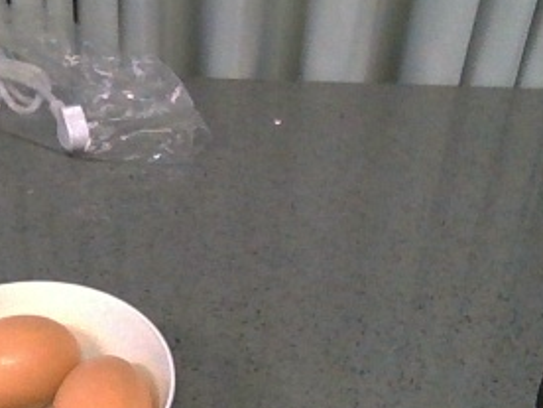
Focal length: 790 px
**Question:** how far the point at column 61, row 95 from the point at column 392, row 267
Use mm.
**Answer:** 270mm

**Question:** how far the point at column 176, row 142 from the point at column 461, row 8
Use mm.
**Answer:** 297mm

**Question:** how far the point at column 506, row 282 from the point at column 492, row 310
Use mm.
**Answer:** 31mm

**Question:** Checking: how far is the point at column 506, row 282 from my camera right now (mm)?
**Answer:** 473mm

